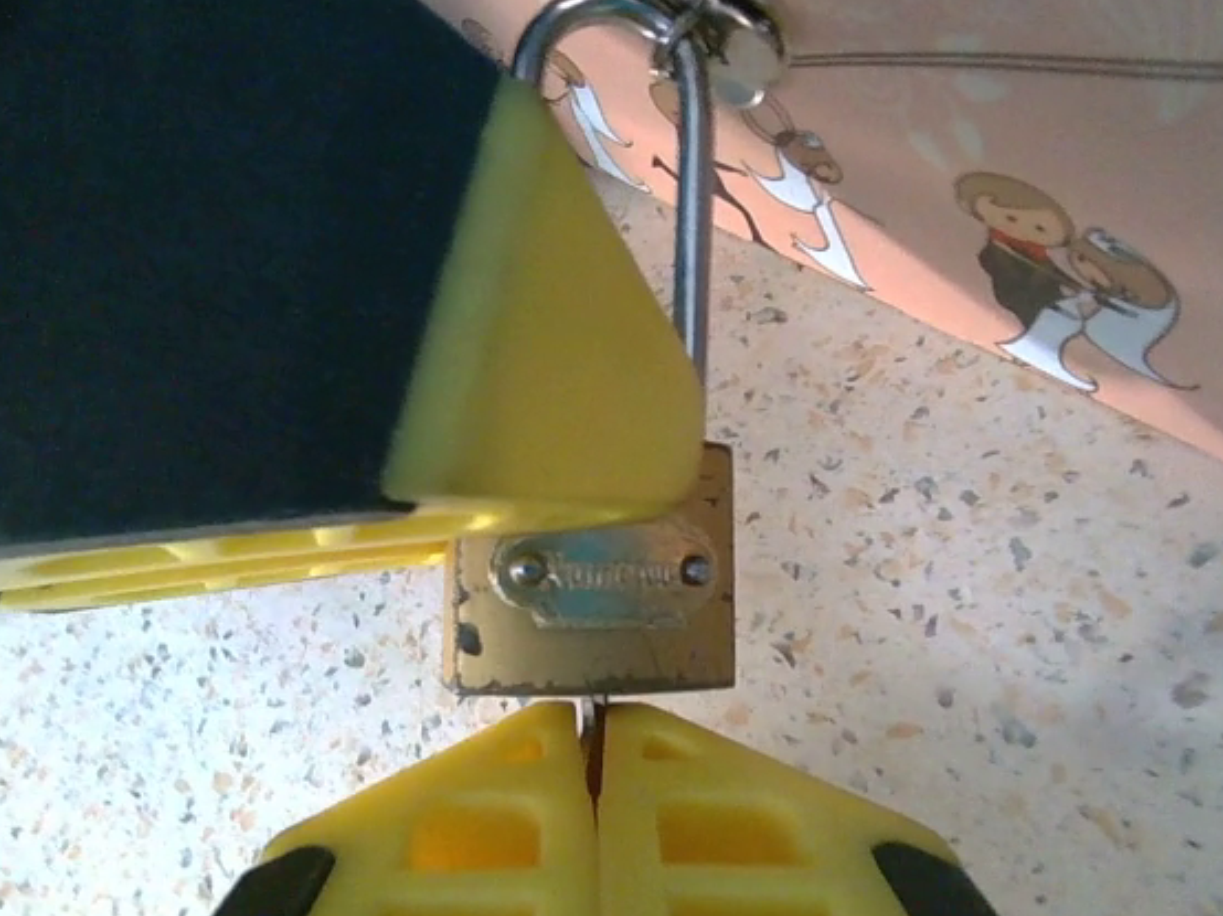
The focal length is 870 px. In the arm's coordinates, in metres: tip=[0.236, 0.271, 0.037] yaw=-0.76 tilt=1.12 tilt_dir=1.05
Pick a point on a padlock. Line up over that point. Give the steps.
Padlock: pixel (590, 597)
Spot straight below the gripper: (601, 753)
Error right in the image ≈ 0.007 m
Error up in the image ≈ 0.010 m
Image right, in the arm's axes = (cos(yaw), sin(yaw)) = (cos(-0.76), sin(-0.76)) = (0.725, -0.689)
Image up, in the arm's axes = (-sin(yaw), cos(yaw)) = (0.689, 0.725)
Move = error right × image right + error up × image up = 0.007 × (0.725, -0.689) + 0.010 × (0.689, 0.725) = (0.012, 0.002) m
Target = tip + move = (0.236, 0.271) + (0.012, 0.002) = (0.248, 0.273) m
Distance to move = √(0.012² + 0.002²) = 0.012 m
Lined up to begin with (within 0.02 m)? 0.012 < 0.02, so yes
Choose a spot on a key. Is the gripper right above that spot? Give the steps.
Key: pixel (590, 725)
Spot straight below the gripper: (601, 753)
Error right in the image ≈ 0.002 m
Error up in the image ≈ 0.001 m
Image right, in the arm's axes = (cos(yaw), sin(yaw)) = (cos(-0.76), sin(-0.76)) = (0.725, -0.689)
Image up, in the arm's axes = (-sin(yaw), cos(yaw)) = (0.689, 0.725)
Move = error right × image right + error up × image up = 0.002 × (0.725, -0.689) + 0.001 × (0.689, 0.725) = (0.002, -0.001) m
Target = tip + move = (0.236, 0.271) + (0.002, -0.001) = (0.238, 0.270) m
Distance to move = √(0.002² + (-0.001)²) = 0.002 m
Lined up (within 0.02 m)? 0.002 < 0.02, so yes
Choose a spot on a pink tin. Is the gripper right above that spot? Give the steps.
Pink tin: pixel (1027, 93)
Spot straight below the gripper: (601, 753)
Error right in the image ≈ 0.056 m
Error up in the image ≈ 0.042 m
Image right, in the arm's axes = (cos(yaw), sin(yaw)) = (cos(-0.76), sin(-0.76)) = (0.725, -0.689)
Image up, in the arm's axes = (-sin(yaw), cos(yaw)) = (0.689, 0.725)
Move = error right × image right + error up × image up = 0.056 × (0.725, -0.689) + 0.042 × (0.689, 0.725) = (0.070, -0.008) m
Target = tip + move = (0.236, 0.271) + (0.070, -0.008) = (0.306, 0.263) m
Distance to move = √(0.070² + (-0.008)²) = 0.070 m
Lined up (within 0.02 m)? 0.070 ≥ 0.02, so no
